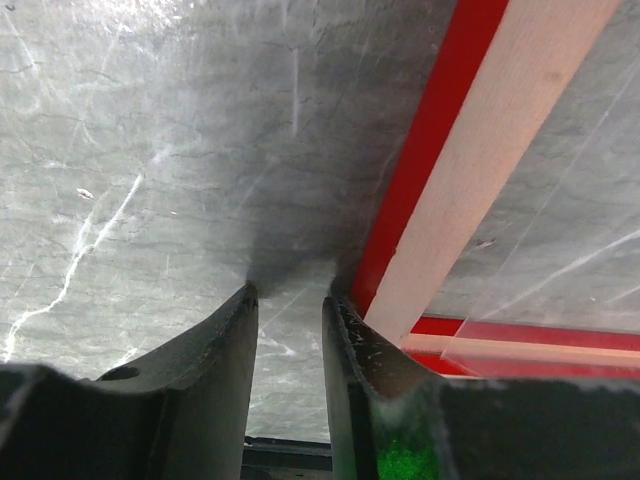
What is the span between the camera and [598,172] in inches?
4.38

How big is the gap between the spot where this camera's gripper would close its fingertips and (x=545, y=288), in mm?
88

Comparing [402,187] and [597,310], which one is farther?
[597,310]

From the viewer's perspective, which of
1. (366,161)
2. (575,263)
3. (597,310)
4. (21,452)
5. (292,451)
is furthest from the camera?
(292,451)

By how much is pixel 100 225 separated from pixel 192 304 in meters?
0.046

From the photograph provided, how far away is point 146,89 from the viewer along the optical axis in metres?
0.092

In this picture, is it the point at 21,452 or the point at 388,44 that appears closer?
the point at 21,452

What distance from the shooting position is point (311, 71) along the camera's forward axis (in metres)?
0.090

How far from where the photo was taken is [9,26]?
0.269ft

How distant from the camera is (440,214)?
10.8 centimetres

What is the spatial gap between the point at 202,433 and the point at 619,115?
11.0 cm

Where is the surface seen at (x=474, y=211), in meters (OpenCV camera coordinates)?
(0.038, -0.007, 0.109)

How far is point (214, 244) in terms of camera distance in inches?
5.15

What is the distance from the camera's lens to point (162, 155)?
0.105 m

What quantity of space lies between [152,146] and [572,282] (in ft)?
0.454

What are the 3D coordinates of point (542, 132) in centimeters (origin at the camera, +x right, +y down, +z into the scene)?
(5.2, -2.5, 10.2)

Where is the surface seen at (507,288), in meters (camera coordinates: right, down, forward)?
(0.064, 0.017, 0.149)

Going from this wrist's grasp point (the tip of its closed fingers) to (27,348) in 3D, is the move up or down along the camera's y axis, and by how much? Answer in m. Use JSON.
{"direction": "down", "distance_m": 0.028}

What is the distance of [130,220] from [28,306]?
0.070 m

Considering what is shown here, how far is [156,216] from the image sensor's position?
0.397 ft

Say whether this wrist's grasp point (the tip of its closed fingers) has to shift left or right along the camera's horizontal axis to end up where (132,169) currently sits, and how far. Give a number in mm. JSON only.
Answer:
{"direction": "left", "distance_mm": 38}

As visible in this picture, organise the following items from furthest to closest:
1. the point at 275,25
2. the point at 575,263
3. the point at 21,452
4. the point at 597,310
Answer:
the point at 597,310 > the point at 575,263 > the point at 275,25 > the point at 21,452

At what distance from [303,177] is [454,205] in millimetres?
38

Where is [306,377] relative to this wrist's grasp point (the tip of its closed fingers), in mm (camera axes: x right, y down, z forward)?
(4, 46, 53)

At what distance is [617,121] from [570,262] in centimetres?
5.3

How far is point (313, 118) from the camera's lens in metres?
0.099

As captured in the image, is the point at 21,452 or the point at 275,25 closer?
the point at 21,452
